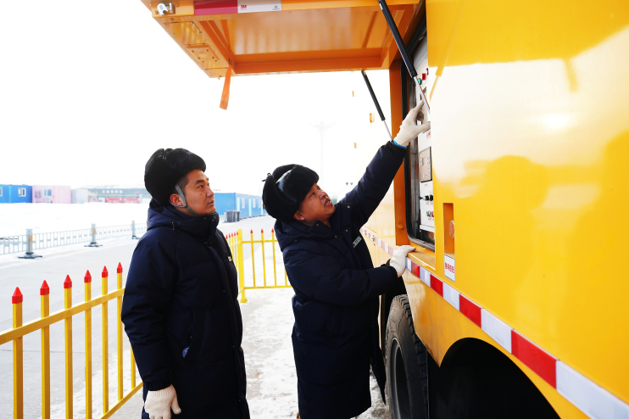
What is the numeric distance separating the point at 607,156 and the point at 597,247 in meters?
0.15

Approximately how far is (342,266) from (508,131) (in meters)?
1.34

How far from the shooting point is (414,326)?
6.94ft

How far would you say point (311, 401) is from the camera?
89.4 inches

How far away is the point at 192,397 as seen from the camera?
78.0 inches

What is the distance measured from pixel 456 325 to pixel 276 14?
162 centimetres

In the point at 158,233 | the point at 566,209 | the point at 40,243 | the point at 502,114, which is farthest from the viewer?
the point at 40,243

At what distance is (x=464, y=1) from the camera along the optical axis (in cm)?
123

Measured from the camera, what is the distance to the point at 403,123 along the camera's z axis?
2174 millimetres

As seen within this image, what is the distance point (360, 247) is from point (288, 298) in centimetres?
518

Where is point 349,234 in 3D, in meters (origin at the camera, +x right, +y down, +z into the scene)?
(0.20, 0.15, 2.38)

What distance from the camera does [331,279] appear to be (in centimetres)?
207

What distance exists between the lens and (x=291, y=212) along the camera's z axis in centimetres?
230

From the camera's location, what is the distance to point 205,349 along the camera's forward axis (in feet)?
6.60

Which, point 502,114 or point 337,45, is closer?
point 502,114

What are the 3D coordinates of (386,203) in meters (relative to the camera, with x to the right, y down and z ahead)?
(0.49, -0.04, 2.77)

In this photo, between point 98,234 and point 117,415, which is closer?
point 117,415

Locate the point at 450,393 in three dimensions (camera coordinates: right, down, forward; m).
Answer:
(0.59, 0.80, 1.78)

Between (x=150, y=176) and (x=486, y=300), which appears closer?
(x=486, y=300)

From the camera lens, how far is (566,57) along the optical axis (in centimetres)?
78

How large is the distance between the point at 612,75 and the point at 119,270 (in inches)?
151

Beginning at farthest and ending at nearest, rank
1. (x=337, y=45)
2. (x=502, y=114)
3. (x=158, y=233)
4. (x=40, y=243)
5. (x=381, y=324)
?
1. (x=40, y=243)
2. (x=381, y=324)
3. (x=337, y=45)
4. (x=158, y=233)
5. (x=502, y=114)

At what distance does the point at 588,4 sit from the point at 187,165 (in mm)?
1824
